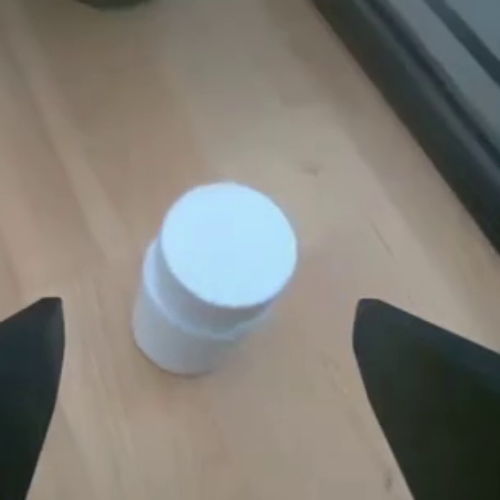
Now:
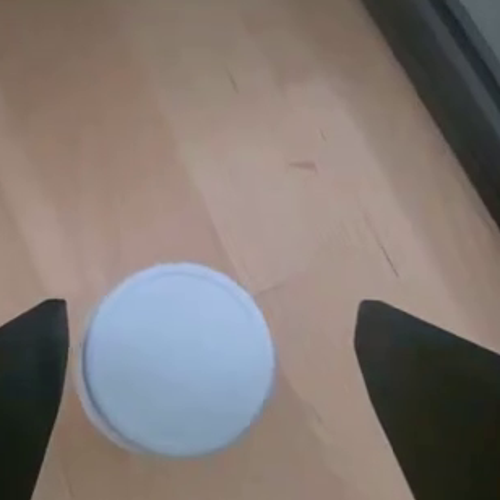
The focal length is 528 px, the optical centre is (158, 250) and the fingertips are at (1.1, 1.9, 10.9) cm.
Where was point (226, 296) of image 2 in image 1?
[260, 209]
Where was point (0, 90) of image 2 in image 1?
[66, 109]
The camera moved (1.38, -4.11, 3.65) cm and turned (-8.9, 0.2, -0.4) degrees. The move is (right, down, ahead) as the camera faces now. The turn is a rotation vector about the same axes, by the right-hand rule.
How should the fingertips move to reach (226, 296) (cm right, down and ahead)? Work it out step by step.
Match in image 1: (260, 209)
Lens distortion: small
Without the rotation = (260, 209) rotated by (8.9, -0.2, 0.4) degrees = (261, 126)
Shift in y = 126 - 296 = -170 px
Pixels from centre = 126 - 250 = -124 px
Depth = (focal length × move down - pixels from centre × move ahead) / shift = (528 × (-4.11) - (-124) × 3.65) / (-170) = (-2170.08 - (-452.6)) / (-170) = -1717.48 / (-170) = 10.1 cm
Right of the camera = (x - centre x) × depth / focal length = (226 - 158) × 10.1 / 528 = 1.3 cm
Down from the camera = (y - centre y) × depth / focal length = (296 - 250) × 10.1 / 528 = 0.9 cm
From the fingertips = (right, down, depth) - fingertips = (1.3, 0.9, 10.1) - (1.1, 1.9, 10.9) = (0.2, -1.0, -0.8) cm
Would closing now pinch that exact spot? maybe
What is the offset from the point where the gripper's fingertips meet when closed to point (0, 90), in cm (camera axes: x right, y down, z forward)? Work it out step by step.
Match in image 1: (66, 109)
Lens distortion: small
Without the rotation = (66, 109) rotated by (8.9, -0.2, 0.4) degrees = (60, 16)
Shift in y = 16 - 90 = -74 px
Pixels from centre = 16 - 250 = -234 px
Depth = (focal length × move down - pixels from centre × move ahead) / shift = (528 × (-4.11) - (-234) × 3.65) / (-74) = (-2170.08 - (-854.1)) / (-74) = -1315.98 / (-74) = 17.8 cm
Right of the camera = (x - centre x) × depth / focal length = (0 - 158) × 17.8 / 528 = -5.3 cm
Down from the camera = (y - centre y) × depth / focal length = (90 - 250) × 17.8 / 528 = -5.4 cm
From the fingertips = (right, down, depth) - fingertips = (-5.3, -5.4, 17.8) - (1.1, 1.9, 10.9) = (-6.4, -7.3, 6.9) cm
Would closing now pinch that exact spot? no
